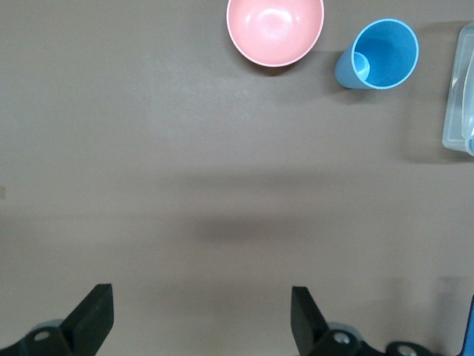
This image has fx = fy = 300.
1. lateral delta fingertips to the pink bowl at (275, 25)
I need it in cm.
Right by 9.1 cm
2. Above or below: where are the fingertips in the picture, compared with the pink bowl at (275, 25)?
Below
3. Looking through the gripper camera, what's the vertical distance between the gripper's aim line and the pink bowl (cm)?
Up by 26.1 cm
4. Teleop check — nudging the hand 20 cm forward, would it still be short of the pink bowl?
Yes
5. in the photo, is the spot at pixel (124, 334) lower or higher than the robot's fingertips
Lower
